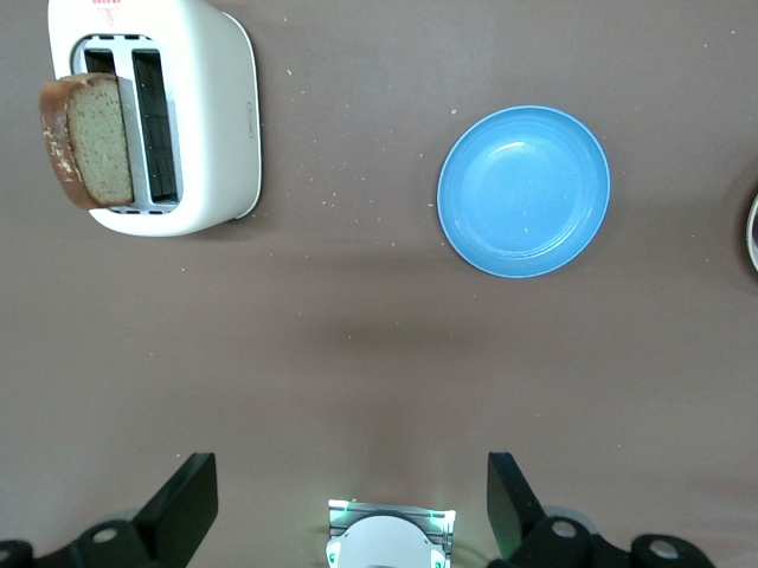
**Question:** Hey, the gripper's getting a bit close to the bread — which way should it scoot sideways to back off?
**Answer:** Right

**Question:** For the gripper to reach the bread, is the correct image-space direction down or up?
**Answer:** Up

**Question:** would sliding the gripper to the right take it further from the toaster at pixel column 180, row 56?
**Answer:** Yep

